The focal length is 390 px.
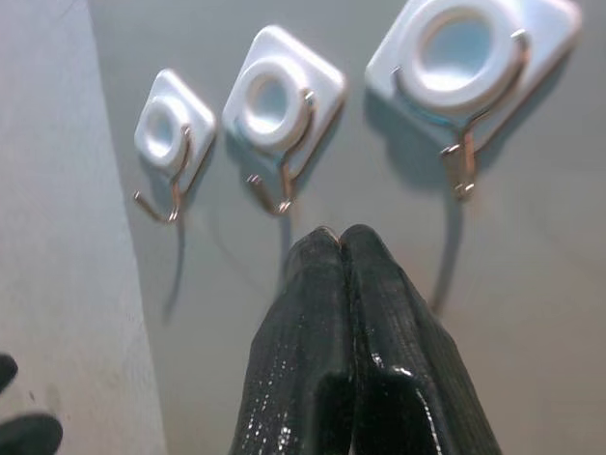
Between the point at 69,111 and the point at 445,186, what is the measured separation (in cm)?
21.7

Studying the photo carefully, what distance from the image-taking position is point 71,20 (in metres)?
0.214

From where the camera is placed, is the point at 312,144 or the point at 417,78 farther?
the point at 312,144

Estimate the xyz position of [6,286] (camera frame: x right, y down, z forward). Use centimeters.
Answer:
(-24.5, 4.9, 32.2)

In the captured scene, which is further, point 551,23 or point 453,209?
point 453,209

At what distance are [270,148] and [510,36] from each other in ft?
0.252

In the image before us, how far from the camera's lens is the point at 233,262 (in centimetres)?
16.4

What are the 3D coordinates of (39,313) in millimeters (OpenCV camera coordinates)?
(-199, 65, 293)

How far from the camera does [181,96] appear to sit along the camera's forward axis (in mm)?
164

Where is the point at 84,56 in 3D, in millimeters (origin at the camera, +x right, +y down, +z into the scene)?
(-118, -92, 208)

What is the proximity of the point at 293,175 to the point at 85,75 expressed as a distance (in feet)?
0.494

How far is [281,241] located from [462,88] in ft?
0.260

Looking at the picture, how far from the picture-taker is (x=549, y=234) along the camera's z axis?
0.314 feet

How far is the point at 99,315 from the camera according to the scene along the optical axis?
241 mm

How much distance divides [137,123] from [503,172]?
0.524 feet

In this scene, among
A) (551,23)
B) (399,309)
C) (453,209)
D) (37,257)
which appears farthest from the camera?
(37,257)

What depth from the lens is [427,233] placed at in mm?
112

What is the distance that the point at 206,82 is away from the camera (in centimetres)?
15.3

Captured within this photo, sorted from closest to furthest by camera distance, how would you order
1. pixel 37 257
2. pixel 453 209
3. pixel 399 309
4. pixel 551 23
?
pixel 399 309
pixel 551 23
pixel 453 209
pixel 37 257

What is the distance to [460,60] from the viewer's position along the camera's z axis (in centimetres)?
9.5

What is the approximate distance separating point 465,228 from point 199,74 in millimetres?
116

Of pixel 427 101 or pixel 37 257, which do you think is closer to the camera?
pixel 427 101

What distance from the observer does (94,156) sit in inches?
8.43
